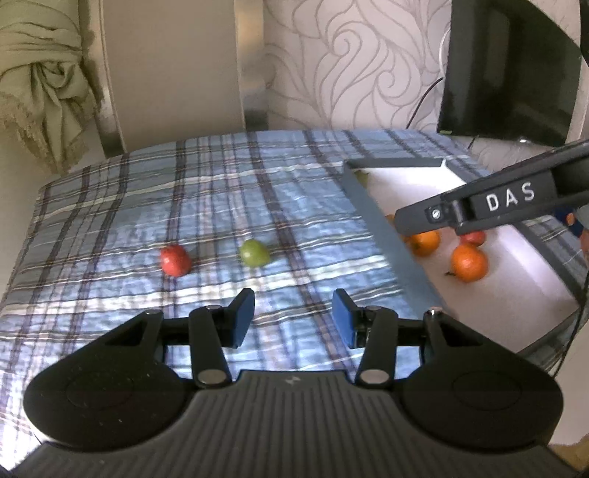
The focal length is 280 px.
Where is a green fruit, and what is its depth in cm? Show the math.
Location: (254, 254)
Edge pixels: (240, 255), (268, 251)
Apparent size = sqrt((268 - 240)**2 + (255 - 251)**2) = 28 px
Real size ~ 2.6 cm
Depth = focal length * real size / apparent size = 280 * 2.6 / 28 = 26.0 cm
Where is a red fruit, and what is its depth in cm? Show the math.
Location: (176, 263)
Edge pixels: (174, 244), (177, 277)
Apparent size = sqrt((177 - 174)**2 + (277 - 244)**2) = 33 px
Real size ~ 3.0 cm
Depth = focal length * real size / apparent size = 280 * 3.0 / 33 = 25.5 cm
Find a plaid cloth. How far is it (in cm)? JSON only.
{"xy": [87, 269], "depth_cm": 25.0}
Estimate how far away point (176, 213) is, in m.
0.33
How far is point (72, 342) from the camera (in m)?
0.18
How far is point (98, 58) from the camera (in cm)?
37.4
